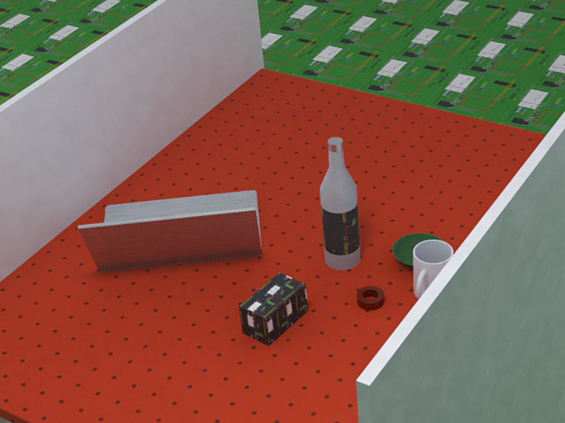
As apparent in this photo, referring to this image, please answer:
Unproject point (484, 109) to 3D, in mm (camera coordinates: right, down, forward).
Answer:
(775, -392, 4286)

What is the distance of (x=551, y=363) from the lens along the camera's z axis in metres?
2.283

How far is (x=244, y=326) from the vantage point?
2.214 m

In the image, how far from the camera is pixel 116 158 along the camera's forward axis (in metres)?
2.670

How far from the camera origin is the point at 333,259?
2357mm

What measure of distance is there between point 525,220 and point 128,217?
1.035m

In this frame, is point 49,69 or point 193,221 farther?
point 49,69

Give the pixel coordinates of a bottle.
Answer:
(340, 211)

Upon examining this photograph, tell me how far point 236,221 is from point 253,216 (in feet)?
0.122

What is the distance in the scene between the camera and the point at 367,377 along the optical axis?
1473 millimetres

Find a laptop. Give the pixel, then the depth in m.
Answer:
(175, 232), 2.283 m

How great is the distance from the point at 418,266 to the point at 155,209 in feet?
2.234

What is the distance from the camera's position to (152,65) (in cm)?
269.6

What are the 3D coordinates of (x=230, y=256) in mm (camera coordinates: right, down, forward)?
(-113, 97, 2419)

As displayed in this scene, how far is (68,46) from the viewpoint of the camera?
5.013 meters

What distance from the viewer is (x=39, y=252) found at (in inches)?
98.68

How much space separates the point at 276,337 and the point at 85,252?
0.539 m

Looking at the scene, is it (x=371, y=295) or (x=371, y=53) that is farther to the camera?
(x=371, y=53)

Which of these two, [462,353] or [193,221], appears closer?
[462,353]
